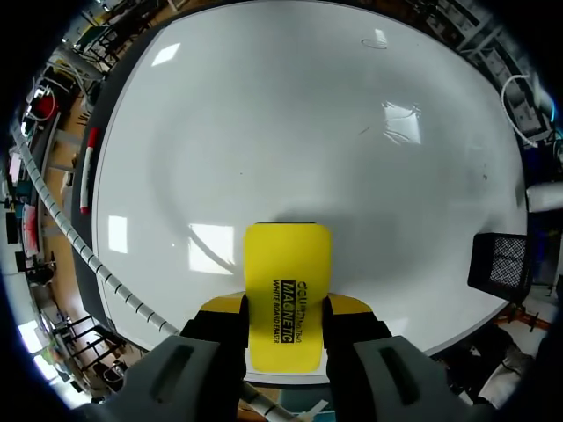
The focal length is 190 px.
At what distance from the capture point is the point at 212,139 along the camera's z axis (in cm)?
15.1

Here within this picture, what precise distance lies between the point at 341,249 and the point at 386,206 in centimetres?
5.6

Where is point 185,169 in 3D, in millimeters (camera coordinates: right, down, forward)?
(-94, -43, 151)

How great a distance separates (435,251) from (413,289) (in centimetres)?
4.6

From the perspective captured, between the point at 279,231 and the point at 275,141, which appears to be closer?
the point at 279,231

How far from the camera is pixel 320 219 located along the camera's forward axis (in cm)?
14.8

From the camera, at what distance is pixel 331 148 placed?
149 mm

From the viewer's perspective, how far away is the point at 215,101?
0.152 m

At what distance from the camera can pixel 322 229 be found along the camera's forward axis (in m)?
0.095

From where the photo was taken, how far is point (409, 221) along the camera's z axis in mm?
147

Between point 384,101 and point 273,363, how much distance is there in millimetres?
251

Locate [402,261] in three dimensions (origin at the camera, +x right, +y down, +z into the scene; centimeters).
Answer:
(10.9, 4.4, 14.6)

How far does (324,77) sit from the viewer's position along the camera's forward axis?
0.151 metres

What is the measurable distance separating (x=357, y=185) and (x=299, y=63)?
0.148 meters

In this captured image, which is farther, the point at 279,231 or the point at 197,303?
the point at 197,303

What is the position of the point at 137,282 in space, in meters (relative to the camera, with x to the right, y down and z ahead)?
(-0.169, 0.077, 0.150)

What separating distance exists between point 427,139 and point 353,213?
0.129m

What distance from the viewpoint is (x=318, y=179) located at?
0.489 ft

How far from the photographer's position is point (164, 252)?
150 mm

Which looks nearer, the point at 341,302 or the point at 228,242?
the point at 341,302
